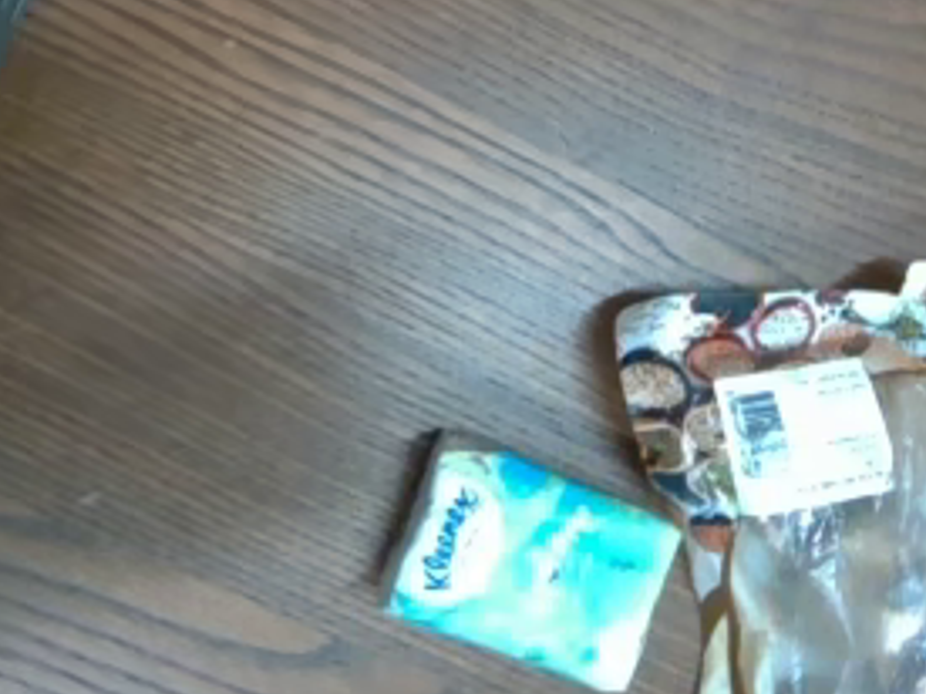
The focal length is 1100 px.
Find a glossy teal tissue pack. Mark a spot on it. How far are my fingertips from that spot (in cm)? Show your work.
Where the fingertips would meet: at (451, 579), depth ≈ 9.5 cm
Glossy teal tissue pack: at (530, 560), depth ≈ 30.9 cm
Ahead = object depth - fingertip depth = 30.9 - 9.5 = 21.4 cm
Right of the fingertips ≈ 2.0 cm
Down from the fingertips ≈ 7.1 cm
Straight-line distance = √(ahead² + right² + down²) = √(21.4² + 2.0² + 7.1²) = 22.6 cm
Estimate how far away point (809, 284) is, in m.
0.361
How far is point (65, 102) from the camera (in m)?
0.325
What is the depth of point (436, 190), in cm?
34.2
